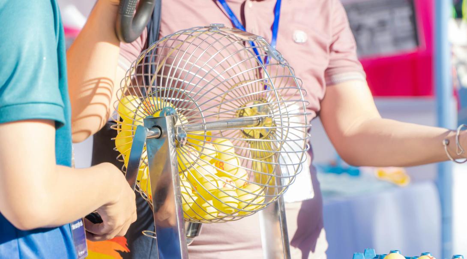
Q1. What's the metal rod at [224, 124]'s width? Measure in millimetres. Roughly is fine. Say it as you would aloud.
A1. eleven millimetres

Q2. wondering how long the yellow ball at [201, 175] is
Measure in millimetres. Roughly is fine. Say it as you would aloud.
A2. forty millimetres

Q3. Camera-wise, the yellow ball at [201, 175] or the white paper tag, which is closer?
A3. the yellow ball

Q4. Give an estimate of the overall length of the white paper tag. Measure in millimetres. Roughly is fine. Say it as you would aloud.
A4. one hundred fifty-two millimetres

